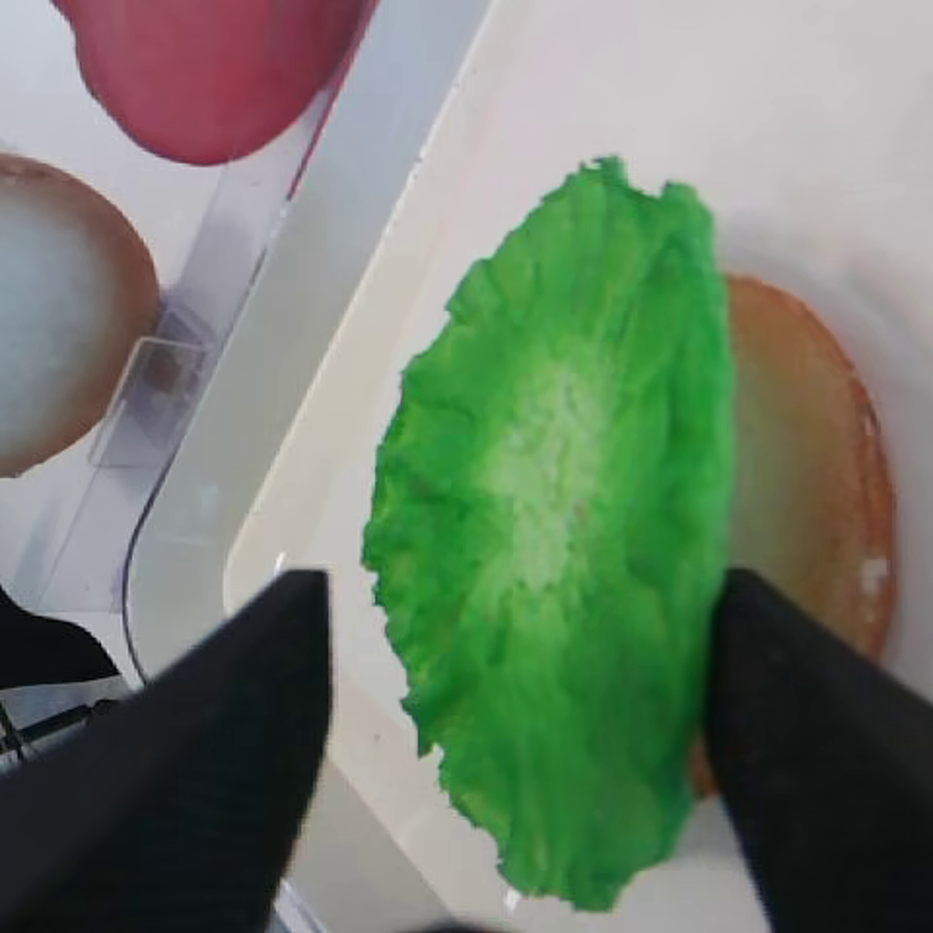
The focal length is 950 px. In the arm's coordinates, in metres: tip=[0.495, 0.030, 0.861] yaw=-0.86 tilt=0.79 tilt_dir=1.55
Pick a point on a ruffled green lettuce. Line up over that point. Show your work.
Ruffled green lettuce: pixel (562, 506)
Spot straight below the gripper: (554, 627)
Error right in the picture ~ 0.001 m
Error up in the picture ~ 0.016 m
Picture right, in the arm's axes = (cos(yaw), sin(yaw)) = (cos(-0.86), sin(-0.86)) = (0.652, -0.758)
Picture up, in the arm's axes = (-sin(yaw), cos(yaw)) = (0.758, 0.652)
Move = error right * picture right + error up * picture up = 0.001 * (0.652, -0.758) + 0.016 * (0.758, 0.652) = (0.013, 0.010) m
Target = tip + move = (0.495, 0.030) + (0.013, 0.010) = (0.508, 0.040) m
Length of the move = sqrt(0.013**2 + 0.010**2) = 0.016 m
Lined up before the move (within 0.02 m)? 0.016 < 0.02, so yes
